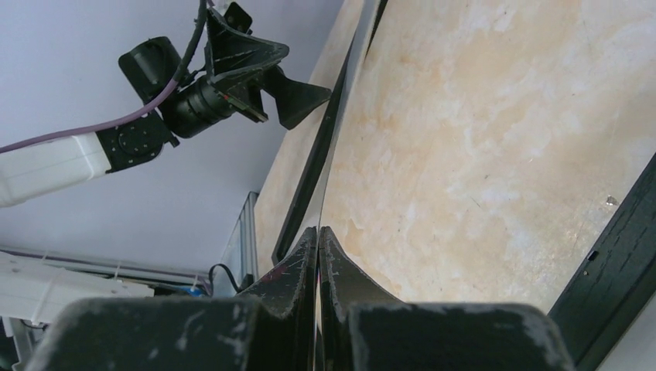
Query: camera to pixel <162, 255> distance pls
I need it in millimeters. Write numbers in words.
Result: seven hundred seventy-four millimetres
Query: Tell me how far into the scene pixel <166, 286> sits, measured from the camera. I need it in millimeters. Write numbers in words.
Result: seven hundred seventy-two millimetres
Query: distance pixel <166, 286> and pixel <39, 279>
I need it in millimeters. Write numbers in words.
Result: four hundred fifteen millimetres
